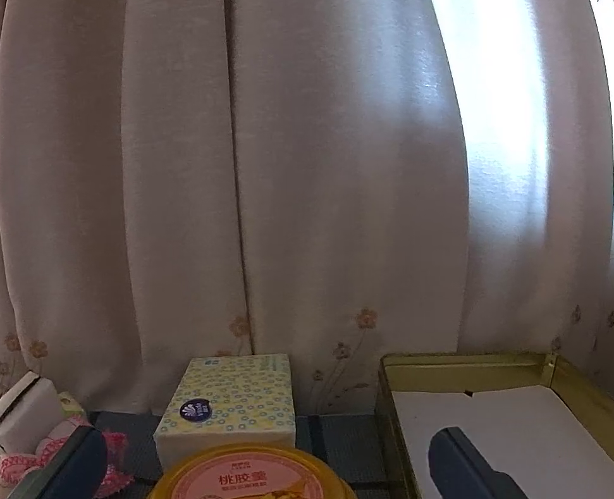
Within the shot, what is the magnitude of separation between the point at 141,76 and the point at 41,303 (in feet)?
0.706

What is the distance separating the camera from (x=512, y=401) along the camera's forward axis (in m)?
0.322

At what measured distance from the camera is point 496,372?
344mm

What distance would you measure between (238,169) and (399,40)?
17.2 centimetres

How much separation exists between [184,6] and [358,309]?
302 millimetres

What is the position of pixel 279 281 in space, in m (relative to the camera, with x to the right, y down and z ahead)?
(-0.024, 0.027, 0.331)

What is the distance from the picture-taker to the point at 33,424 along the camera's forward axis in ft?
0.618

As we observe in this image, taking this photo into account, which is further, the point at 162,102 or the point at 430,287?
the point at 430,287

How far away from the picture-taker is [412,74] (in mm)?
286

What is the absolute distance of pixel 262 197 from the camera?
0.314 m

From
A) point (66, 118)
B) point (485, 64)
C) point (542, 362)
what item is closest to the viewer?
point (66, 118)

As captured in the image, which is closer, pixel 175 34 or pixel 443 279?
pixel 175 34

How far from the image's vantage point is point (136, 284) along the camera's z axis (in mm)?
310

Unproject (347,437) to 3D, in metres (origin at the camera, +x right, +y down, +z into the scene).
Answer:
(0.037, 0.154, 0.297)

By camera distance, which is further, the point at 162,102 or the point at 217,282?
the point at 217,282

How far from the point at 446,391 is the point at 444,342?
0.052 m

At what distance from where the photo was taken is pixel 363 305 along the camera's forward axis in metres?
0.334

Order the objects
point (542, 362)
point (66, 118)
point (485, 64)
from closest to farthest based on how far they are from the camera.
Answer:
1. point (66, 118)
2. point (485, 64)
3. point (542, 362)

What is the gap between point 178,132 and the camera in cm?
29.1

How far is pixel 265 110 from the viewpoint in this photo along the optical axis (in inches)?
11.79

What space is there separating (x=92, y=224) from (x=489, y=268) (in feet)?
1.152

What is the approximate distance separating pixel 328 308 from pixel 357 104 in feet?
0.571

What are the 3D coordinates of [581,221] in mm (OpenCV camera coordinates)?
(266, -40, 310)
